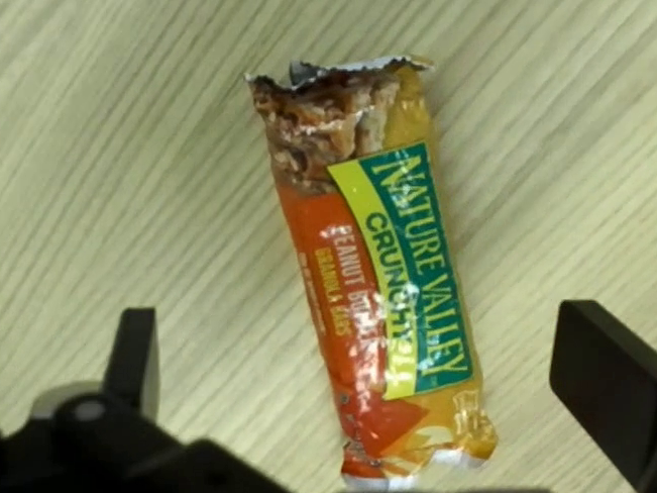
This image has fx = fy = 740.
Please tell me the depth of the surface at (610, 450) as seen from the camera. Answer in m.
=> Its depth is about 0.148 m.
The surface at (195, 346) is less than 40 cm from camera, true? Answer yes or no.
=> yes
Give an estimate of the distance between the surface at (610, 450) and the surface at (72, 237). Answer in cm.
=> 15.3 cm or so.
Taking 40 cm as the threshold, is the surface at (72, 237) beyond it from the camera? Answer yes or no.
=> no
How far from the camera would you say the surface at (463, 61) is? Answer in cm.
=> The depth is 21.5 cm.
